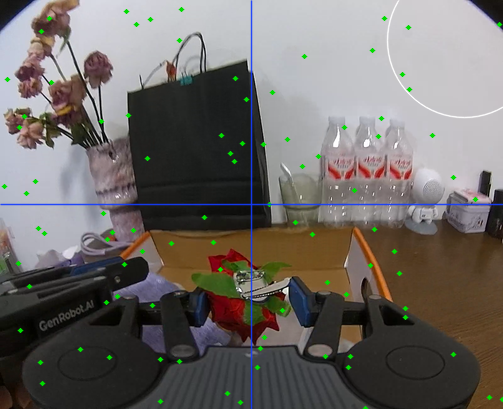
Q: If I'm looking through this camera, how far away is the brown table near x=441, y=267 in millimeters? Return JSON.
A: {"answer_mm": 298}
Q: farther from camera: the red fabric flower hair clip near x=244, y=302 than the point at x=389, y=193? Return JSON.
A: {"answer": false}
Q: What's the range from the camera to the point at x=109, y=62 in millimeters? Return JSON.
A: {"answer_mm": 287}
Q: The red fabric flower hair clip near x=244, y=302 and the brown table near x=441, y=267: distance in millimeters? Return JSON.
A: {"answer_mm": 375}
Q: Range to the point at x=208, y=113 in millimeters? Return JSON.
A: {"answer_mm": 355}
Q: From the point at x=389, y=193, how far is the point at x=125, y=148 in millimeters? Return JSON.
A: {"answer_mm": 558}
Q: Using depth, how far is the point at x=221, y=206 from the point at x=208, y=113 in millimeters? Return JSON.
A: {"answer_mm": 165}
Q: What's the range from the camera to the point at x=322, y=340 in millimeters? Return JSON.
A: {"answer_mm": 61}
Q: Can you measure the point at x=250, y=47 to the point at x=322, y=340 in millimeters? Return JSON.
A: {"answer_mm": 512}
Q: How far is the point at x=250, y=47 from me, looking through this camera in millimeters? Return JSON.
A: {"answer_mm": 379}
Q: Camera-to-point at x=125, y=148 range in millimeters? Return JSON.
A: {"answer_mm": 432}
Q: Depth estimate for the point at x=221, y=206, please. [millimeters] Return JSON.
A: {"answer_mm": 417}
